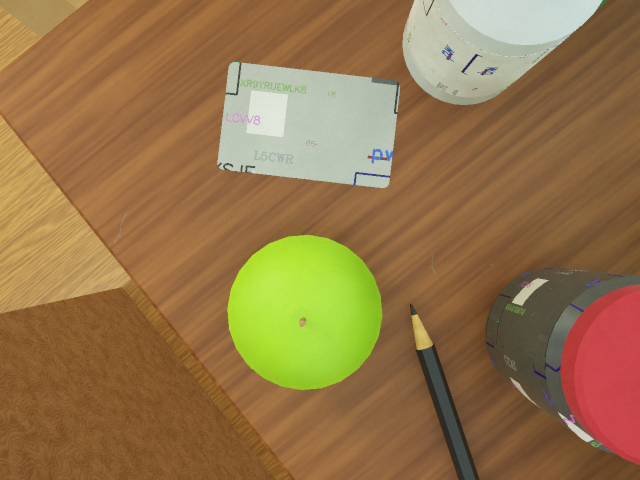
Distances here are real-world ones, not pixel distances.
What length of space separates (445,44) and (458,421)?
0.573 ft

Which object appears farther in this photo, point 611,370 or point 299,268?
point 299,268

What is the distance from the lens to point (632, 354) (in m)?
0.191

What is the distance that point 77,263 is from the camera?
1.165 metres

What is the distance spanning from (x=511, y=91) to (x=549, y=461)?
0.607 ft

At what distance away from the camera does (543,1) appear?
0.192 m

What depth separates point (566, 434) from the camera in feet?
0.962

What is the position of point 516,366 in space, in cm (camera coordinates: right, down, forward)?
(8.1, 5.2, 24.4)

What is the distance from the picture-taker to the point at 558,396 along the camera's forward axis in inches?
8.22

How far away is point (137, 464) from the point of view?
75.3cm

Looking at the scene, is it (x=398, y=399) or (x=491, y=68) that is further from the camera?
(x=398, y=399)

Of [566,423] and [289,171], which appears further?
[289,171]

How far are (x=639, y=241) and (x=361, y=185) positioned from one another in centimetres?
14.1

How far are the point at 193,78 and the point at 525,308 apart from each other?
0.191 meters

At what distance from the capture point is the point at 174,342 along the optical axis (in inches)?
45.82

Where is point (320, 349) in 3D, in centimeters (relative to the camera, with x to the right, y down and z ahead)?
(0.0, 4.3, 23.3)

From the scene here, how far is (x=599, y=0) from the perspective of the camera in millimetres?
204
